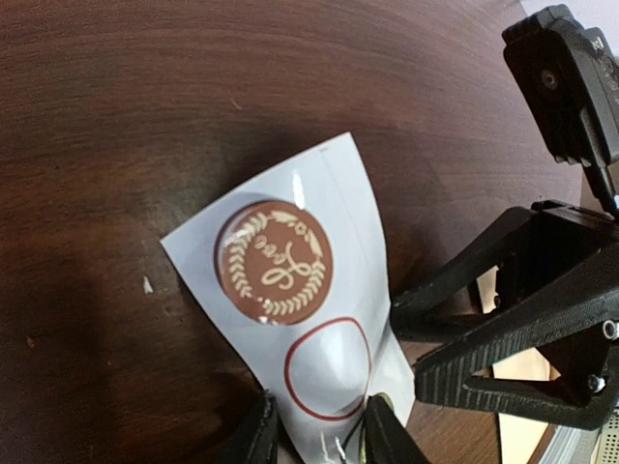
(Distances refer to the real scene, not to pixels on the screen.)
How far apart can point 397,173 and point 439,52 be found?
0.396ft

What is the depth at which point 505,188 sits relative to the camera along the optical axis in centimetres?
21.1

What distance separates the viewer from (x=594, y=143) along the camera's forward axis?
0.079m

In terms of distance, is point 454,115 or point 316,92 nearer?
point 316,92

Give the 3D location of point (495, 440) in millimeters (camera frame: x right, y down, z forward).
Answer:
(125, 139, 176)

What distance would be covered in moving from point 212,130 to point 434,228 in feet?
0.366

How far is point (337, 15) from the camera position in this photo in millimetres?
138

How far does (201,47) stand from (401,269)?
119mm

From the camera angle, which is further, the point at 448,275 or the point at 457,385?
the point at 448,275

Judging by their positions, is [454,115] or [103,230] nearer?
[103,230]

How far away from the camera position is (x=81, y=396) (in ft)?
0.216

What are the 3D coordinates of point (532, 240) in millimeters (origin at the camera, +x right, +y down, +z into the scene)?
(93, -1, 120)

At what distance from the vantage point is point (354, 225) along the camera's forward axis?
0.091 metres

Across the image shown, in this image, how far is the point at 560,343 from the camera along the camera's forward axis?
0.106 meters

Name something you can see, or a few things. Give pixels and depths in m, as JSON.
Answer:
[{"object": "sticker card", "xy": [340, 220], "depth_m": 0.087}]

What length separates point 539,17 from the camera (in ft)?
0.222

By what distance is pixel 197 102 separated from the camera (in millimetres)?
95

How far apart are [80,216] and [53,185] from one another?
0.013 metres
